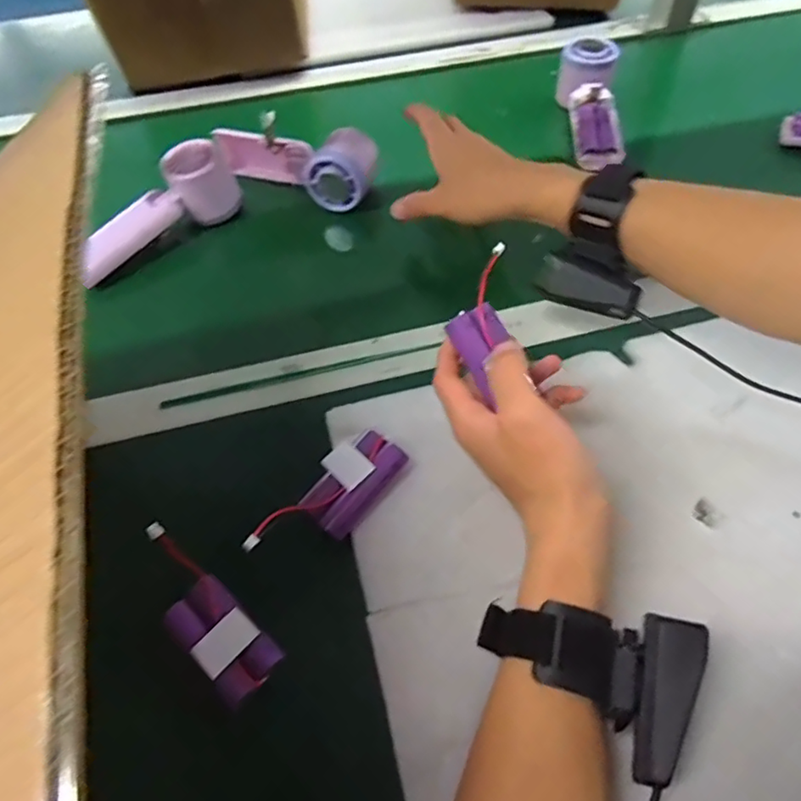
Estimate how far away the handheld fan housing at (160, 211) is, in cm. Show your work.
Endpoints: (83, 259), (238, 181)
Physical span: about 15.2 cm
Span in pixels = sqrt((238 - 83)^2 + (259 - 181)^2) = 174 px
Focal length: about 580 px
Depth = focal length * physical span / span in pixels = 580 * 15.2 / 174 = 50.7 cm
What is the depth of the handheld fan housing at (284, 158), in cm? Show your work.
Endpoints: (212, 130), (368, 191)
Physical span: about 16.1 cm
Span in pixels = sqrt((368 - 212)^2 + (191 - 130)^2) = 168 px
Depth = focal length * physical span / span in pixels = 580 * 16.1 / 168 = 55.6 cm
